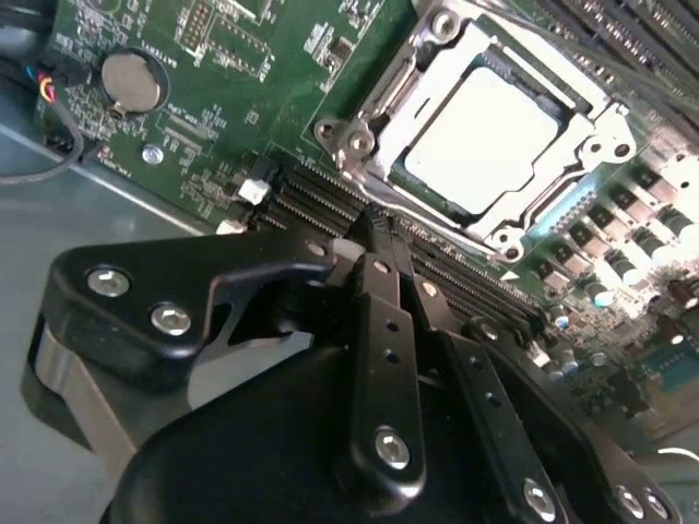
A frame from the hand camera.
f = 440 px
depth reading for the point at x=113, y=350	6.6 centimeters
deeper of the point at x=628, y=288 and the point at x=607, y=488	the point at x=628, y=288
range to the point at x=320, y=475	6.1 centimeters
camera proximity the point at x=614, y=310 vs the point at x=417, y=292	the point at x=417, y=292
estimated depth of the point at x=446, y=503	6.5 centimeters
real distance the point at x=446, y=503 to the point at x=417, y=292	6.1 centimeters
